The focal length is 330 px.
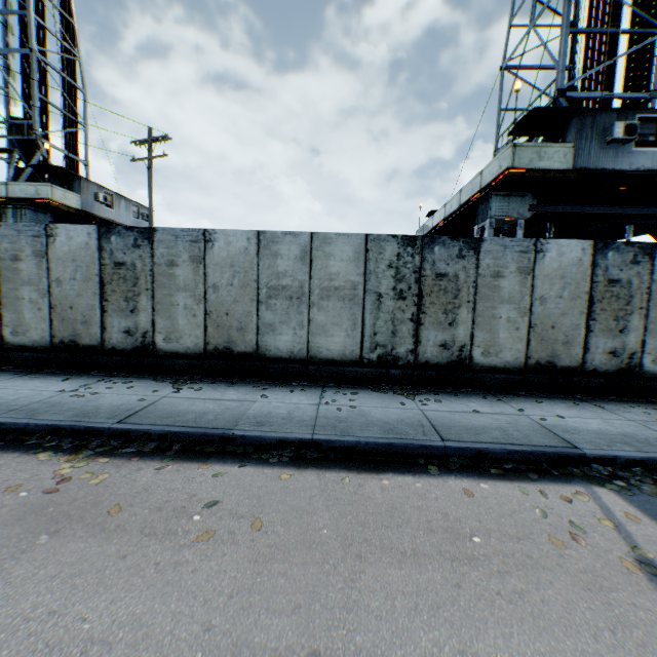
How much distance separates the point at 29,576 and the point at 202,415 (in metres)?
2.92

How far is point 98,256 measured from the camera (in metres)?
7.58

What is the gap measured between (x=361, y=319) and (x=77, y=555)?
5.91 m

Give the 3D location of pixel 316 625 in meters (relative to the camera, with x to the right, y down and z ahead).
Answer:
(-0.08, 1.97, 2.18)

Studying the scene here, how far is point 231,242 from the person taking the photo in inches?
292

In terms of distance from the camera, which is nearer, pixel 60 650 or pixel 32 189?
pixel 60 650

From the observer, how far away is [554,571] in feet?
8.88

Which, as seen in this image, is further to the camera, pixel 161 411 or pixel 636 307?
pixel 636 307

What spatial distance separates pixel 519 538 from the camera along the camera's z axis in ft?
10.1

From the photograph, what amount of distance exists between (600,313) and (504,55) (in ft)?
63.4

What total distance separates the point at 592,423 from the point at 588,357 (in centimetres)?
229

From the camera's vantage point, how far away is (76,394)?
6.04 metres

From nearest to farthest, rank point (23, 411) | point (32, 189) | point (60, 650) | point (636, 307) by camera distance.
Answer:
point (60, 650) < point (23, 411) < point (636, 307) < point (32, 189)

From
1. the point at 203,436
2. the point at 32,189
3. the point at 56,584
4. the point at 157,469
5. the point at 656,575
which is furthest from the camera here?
the point at 32,189

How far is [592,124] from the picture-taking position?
10172mm

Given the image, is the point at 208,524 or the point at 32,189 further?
the point at 32,189

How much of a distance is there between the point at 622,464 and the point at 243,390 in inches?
246

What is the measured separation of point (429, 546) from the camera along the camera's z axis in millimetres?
2928

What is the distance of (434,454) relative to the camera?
459 centimetres

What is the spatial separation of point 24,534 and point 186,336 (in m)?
5.08

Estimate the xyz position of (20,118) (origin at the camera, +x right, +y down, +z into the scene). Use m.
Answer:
(-19.62, -13.35, 20.89)

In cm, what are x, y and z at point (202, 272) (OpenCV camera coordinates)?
(-288, -128, 751)

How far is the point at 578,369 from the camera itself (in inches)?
289
